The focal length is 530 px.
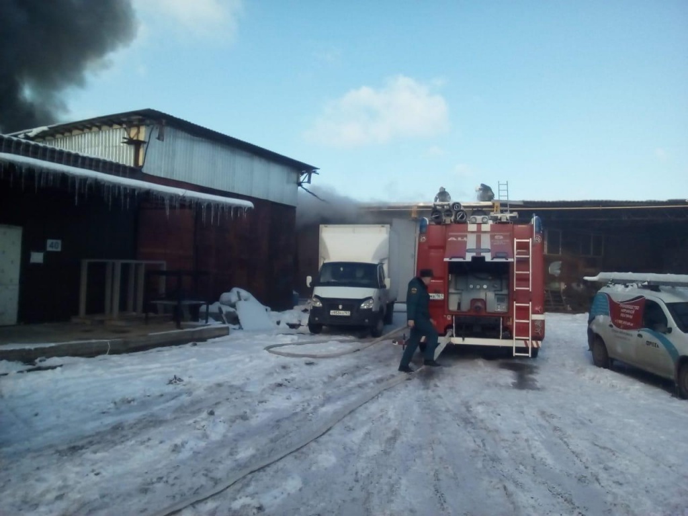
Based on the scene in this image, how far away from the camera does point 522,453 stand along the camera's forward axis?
18.6 feet

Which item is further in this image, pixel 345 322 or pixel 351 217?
pixel 351 217

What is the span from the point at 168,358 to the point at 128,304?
5.17m

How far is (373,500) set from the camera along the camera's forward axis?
4.39 metres

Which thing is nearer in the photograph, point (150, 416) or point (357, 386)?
point (150, 416)

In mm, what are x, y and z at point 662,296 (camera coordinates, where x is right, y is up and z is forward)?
(5587, -677, 9320)

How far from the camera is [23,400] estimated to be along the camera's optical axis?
692cm

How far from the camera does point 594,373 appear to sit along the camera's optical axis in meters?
10.2

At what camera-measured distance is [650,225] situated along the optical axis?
26.8 meters

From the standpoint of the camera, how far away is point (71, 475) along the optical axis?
4.71 m

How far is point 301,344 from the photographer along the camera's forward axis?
40.6ft

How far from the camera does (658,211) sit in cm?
2412

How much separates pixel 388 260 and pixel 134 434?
11001mm

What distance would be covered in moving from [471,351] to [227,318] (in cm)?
740

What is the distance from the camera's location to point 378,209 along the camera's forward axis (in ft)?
93.3

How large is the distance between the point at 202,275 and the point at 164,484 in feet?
40.4

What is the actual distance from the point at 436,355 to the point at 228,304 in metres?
8.50

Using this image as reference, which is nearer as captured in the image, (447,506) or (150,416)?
(447,506)

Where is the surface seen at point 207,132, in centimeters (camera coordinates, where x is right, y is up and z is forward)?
(-458, 422, 1791)

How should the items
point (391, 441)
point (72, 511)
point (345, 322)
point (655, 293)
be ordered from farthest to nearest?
point (345, 322) > point (655, 293) > point (391, 441) > point (72, 511)

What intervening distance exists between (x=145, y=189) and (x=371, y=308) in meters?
6.23

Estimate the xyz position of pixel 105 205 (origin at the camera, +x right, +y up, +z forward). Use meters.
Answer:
(-6.50, 1.42, 14.48)

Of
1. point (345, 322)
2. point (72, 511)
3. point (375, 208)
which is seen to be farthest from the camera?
point (375, 208)
